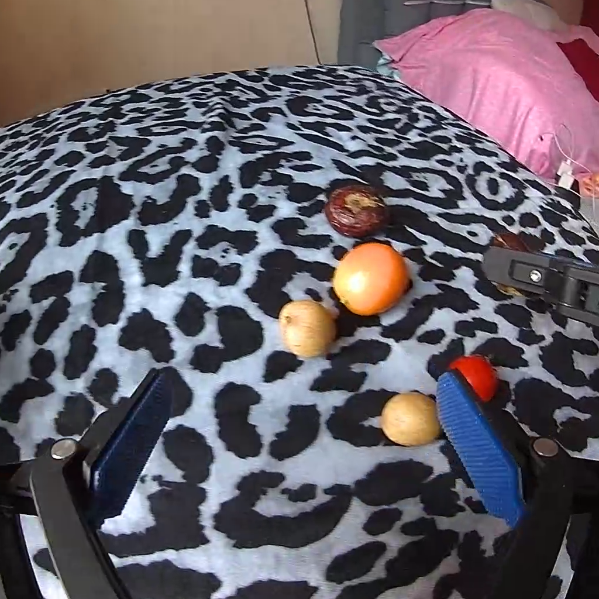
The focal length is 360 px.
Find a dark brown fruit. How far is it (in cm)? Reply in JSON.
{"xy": [355, 210], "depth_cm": 22.8}
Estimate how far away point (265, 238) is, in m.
0.232
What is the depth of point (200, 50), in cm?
132.2
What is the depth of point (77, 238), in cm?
22.1
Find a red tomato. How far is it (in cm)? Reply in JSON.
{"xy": [475, 369], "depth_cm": 15.4}
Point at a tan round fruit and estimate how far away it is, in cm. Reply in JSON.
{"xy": [408, 419], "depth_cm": 14.0}
